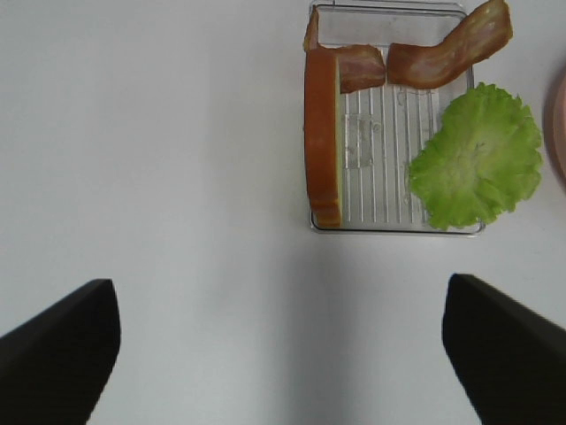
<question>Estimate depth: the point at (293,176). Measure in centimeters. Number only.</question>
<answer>38.0</answer>
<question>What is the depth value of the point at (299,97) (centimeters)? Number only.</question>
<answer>39.5</answer>
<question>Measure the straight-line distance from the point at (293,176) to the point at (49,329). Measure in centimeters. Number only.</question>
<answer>29.9</answer>
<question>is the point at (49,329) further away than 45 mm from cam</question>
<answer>Yes</answer>
